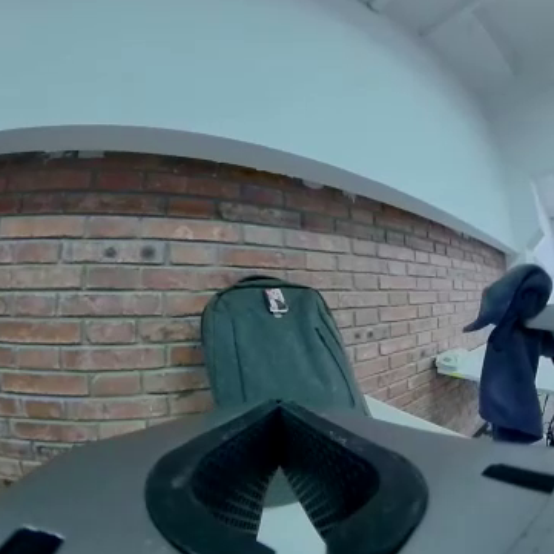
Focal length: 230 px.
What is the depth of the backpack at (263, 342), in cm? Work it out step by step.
Physical size ~ 27.4 cm
Edges: (202, 339), (343, 346)
Size in pixels = sqrt((343 - 202)**2 + (346 - 339)**2) = 141 px
Depth = focal length * physical size / size in pixels = 230 * 27.4 / 141 = 44.7 cm
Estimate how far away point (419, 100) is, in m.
0.80
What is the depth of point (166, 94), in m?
0.37
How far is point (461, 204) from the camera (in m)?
0.86
